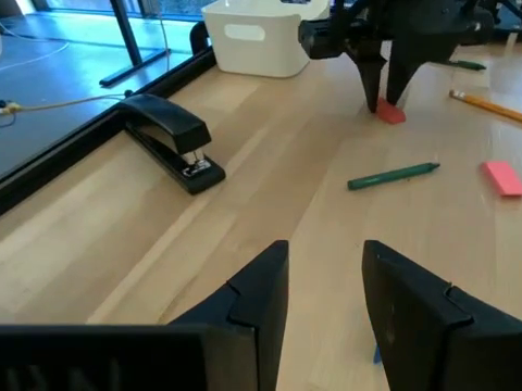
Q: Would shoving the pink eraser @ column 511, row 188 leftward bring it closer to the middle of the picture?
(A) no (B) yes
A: B
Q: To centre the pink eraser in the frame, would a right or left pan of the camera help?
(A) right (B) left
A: A
